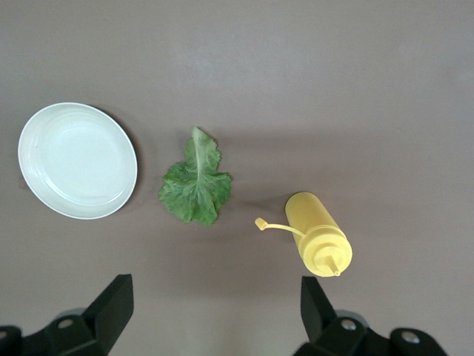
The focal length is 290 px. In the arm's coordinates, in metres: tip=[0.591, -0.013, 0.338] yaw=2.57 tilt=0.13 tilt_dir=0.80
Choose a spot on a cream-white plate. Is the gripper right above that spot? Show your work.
Cream-white plate: pixel (78, 159)
Spot straight below the gripper: (235, 166)
Offset right in the image ≈ -0.272 m
Offset up in the image ≈ 0.018 m
Image right, in the arm's axes = (cos(yaw), sin(yaw)) = (cos(2.57), sin(2.57)) = (-0.841, 0.541)
Image up, in the arm's axes = (-sin(yaw), cos(yaw)) = (-0.541, -0.841)
Move = offset right × image right + offset up × image up = -0.272 × (-0.841, 0.541) + 0.018 × (-0.541, -0.841) = (0.219, -0.162) m
Target = tip + move = (0.591, -0.013) + (0.219, -0.162) = (0.810, -0.175) m
Length of the move = √(0.219² + (-0.162)²) = 0.272 m
Lined up (within 0.02 m)? 0.272 ≥ 0.02, so no
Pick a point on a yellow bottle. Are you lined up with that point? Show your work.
Yellow bottle: pixel (324, 250)
Spot straight below the gripper: (235, 166)
Offset right in the image ≈ 0.113 m
Offset up in the image ≈ -0.071 m
Image right, in the arm's axes = (cos(yaw), sin(yaw)) = (cos(2.57), sin(2.57)) = (-0.841, 0.541)
Image up, in the arm's axes = (-sin(yaw), cos(yaw)) = (-0.541, -0.841)
Move = offset right × image right + offset up × image up = 0.113 × (-0.841, 0.541) + (-0.071) × (-0.541, -0.841) = (-0.057, 0.121) m
Target = tip + move = (0.591, -0.013) + (-0.057, 0.121) = (0.534, 0.108) m
Length of the move = √((-0.057)² + 0.121²) = 0.134 m
Lined up (within 0.02 m)? 0.134 ≥ 0.02, so no
